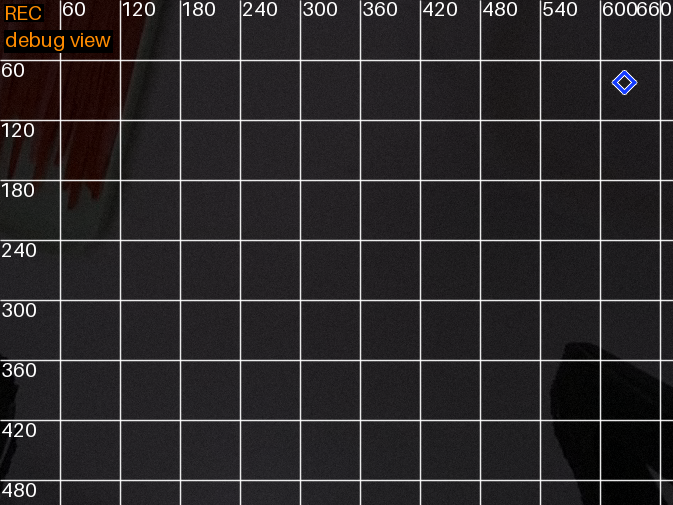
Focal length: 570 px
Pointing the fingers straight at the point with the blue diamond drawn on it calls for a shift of 14 cm to the right and 1 cm up.
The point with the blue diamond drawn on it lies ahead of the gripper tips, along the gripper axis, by 15 cm.
